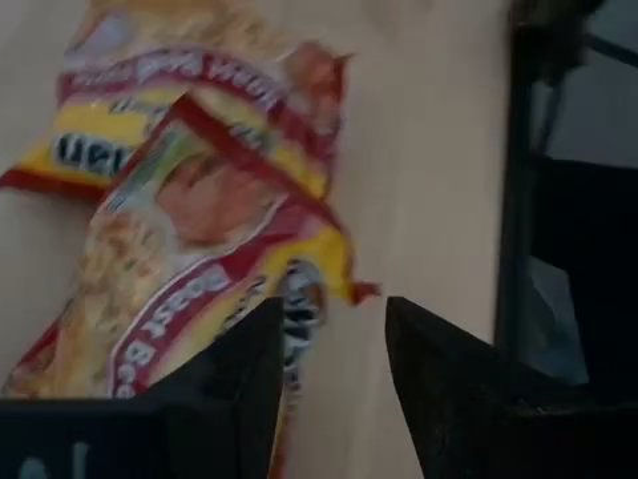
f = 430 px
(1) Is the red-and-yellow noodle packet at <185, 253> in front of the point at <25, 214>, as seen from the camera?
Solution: yes
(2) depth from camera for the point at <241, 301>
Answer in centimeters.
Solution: 14.5 centimeters
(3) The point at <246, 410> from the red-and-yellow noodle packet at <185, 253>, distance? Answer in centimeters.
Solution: 9.8 centimeters
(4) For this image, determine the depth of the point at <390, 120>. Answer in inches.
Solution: 9.5 inches
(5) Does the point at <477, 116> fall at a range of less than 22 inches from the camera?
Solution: yes
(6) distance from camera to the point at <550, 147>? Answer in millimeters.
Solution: 265 millimeters
